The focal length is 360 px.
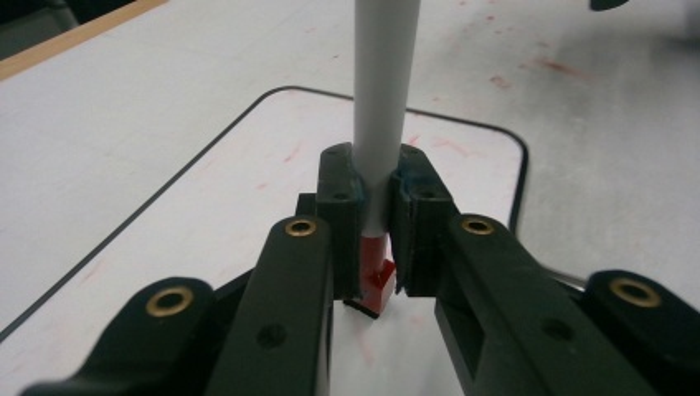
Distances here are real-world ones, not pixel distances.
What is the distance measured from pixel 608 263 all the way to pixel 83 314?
0.203 meters

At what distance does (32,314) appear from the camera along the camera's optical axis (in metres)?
0.135

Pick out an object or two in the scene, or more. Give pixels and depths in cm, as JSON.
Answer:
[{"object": "smooth white marker", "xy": [382, 99], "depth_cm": 8.0}]

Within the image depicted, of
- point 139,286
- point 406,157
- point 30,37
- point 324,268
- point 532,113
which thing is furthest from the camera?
point 30,37

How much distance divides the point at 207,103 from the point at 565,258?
221 mm

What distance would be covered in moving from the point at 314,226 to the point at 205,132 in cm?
16.6

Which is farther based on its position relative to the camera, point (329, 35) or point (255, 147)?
point (329, 35)

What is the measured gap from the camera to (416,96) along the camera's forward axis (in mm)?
227

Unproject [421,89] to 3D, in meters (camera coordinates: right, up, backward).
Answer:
(0.046, 0.070, -0.232)

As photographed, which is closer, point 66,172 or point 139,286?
point 139,286

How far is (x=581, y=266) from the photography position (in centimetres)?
13.9

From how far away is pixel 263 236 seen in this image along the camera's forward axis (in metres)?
0.154

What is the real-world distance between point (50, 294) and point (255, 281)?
13.4 cm

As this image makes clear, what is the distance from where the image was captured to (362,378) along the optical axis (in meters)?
0.113

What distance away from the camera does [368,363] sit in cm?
11.6

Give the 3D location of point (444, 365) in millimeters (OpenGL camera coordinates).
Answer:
(30, -54, -115)

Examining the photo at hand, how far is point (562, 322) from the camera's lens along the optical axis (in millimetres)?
50

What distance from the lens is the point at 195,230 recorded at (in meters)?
0.159
